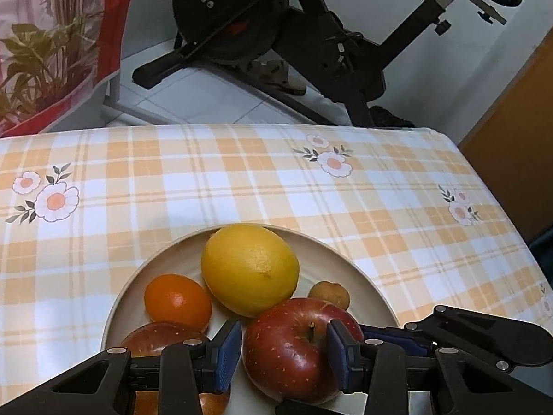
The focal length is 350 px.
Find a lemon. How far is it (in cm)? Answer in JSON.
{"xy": [251, 269], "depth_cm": 18.8}
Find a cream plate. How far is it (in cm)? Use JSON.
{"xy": [361, 279], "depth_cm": 24.9}
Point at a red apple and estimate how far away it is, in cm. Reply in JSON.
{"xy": [290, 354], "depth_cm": 14.7}
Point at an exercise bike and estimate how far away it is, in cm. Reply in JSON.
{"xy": [290, 26], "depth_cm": 97.0}
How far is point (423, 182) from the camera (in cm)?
39.4
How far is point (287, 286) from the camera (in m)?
0.199
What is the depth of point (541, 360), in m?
0.144
